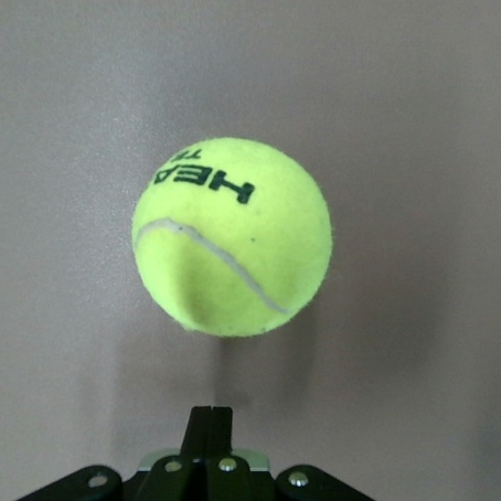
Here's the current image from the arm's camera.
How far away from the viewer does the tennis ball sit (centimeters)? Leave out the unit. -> 11.8
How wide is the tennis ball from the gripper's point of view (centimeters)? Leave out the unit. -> 6.2
